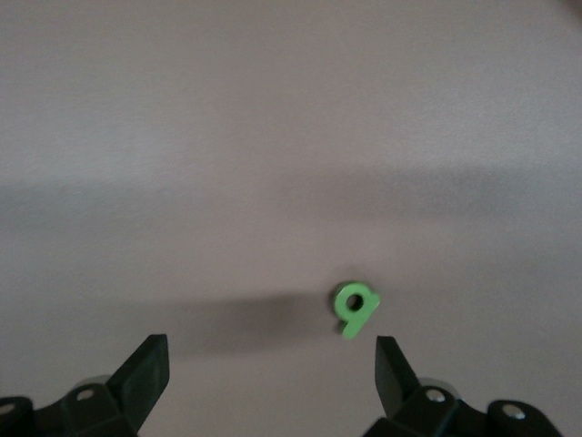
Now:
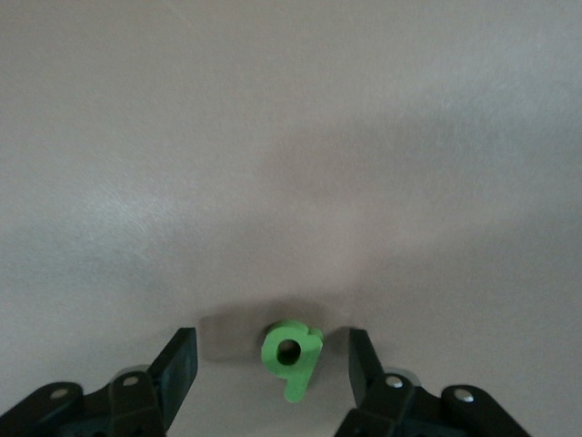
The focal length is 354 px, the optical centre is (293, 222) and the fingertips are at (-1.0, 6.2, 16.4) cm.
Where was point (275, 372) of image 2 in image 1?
[341, 314]
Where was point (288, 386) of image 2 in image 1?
[347, 326]
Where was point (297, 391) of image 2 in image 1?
[352, 331]
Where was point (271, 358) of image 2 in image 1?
[341, 303]
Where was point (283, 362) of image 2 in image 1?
[349, 308]
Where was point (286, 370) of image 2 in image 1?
[349, 314]
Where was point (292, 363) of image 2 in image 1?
[355, 310]
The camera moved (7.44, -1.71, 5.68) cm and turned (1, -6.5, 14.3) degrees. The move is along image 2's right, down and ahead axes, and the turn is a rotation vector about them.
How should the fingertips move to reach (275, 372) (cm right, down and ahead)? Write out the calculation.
Match in image 1: (341, 314)
Lens distortion: small
With the camera's turn undone = (341, 314) rotated by (-1, 6.5, -14.3) degrees = (406, 303)
Parallax in x = 406 − 275 = 131 px
Pixels from centre = 406 − 293 = 113 px
Depth = (focal length × move right − pixels from centre × move ahead) / parallax = (354 × 7.44 − 113 × 5.68) / 131 = (2633.76 − 641.84) / 131 = 1991.92 / 131 = 15.2 cm
Right of the camera = (x − centre x) × depth / focal length = (275 − 293) × 15.2 / 354 = -0.8 cm
Down from the camera = (y − centre y) × depth / focal length = (372 − 222) × 15.2 / 354 = 6.4 cm
Offset = (right, down, depth) − fingertips = (-0.8, 6.4, 15.2) − (-1.0, 6.2, 16.4) = (0.2, 0.2, -1.2) cm
Would closing now pinch that exact spot? yes
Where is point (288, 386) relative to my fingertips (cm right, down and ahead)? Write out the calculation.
Match in image 1: (347, 326)
Lens distortion: small
With the camera's turn undone = (347, 326) rotated by (-1, 6.5, -14.3) degrees = (415, 313)
Parallax in x = 415 − 288 = 127 px
Pixels from centre = 415 − 293 = 122 px
Depth = (focal length × move right − pixels from centre × move ahead) / parallax = (354 × 7.44 − 122 × 5.68) / 127 = (2633.76 − 692.96) / 127 = 1940.8 / 127 = 15.3 cm
Right of the camera = (x − centre x) × depth / focal length = (288 − 293) × 15.3 / 354 = -0.2 cm
Down from the camera = (y − centre y) × depth / focal length = (386 − 222) × 15.3 / 354 = 7.1 cm
Offset = (right, down, depth) − fingertips = (-0.2, 7.1, 15.3) − (-1.0, 6.2, 16.4) = (0.8, 0.9, -1.1) cm
Would closing now pinch that exact spot? yes
